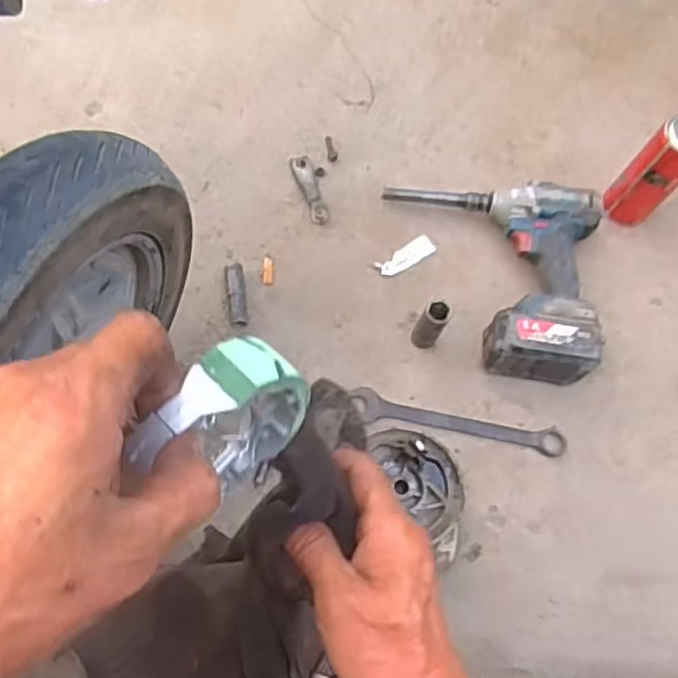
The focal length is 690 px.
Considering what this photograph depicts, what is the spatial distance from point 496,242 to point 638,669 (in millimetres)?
504

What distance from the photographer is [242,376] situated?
25.8 centimetres

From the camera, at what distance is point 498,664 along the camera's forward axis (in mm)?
721

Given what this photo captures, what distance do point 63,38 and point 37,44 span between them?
37 millimetres

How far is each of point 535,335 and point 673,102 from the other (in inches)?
17.92

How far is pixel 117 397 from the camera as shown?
206 mm

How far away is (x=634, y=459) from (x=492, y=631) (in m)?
0.256

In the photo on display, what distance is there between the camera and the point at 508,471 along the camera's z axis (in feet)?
2.624

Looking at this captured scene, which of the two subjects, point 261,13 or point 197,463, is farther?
point 261,13

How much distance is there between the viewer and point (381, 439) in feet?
2.494

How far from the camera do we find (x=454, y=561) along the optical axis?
2.448 feet

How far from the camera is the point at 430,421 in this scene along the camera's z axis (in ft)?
2.629

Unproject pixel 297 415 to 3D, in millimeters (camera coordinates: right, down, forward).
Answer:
(-20, 36, 317)

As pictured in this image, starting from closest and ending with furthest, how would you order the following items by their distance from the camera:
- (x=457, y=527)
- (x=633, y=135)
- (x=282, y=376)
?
(x=282, y=376) → (x=457, y=527) → (x=633, y=135)

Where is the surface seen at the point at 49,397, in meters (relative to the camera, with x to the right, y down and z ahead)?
(-0.085, 0.017, 0.192)

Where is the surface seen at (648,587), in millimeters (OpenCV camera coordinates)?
(326, 267, 770)

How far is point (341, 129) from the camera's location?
946 millimetres

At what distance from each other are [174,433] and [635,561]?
2.252ft

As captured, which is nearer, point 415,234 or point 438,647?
point 438,647

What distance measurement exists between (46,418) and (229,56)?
0.874 metres

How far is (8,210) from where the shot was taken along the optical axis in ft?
1.349

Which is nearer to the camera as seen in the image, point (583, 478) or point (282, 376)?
point (282, 376)

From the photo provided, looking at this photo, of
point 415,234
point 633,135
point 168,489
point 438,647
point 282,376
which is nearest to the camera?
point 168,489
